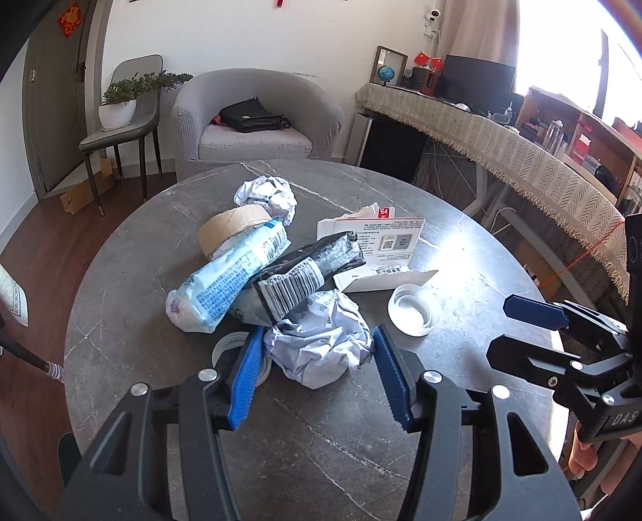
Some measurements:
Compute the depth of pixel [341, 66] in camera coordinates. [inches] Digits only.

46.6

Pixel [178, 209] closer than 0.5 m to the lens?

yes

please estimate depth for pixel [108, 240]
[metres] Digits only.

0.162

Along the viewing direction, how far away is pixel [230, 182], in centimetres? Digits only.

26.2

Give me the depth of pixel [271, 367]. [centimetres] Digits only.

12.4

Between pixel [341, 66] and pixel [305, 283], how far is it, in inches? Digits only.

65.9

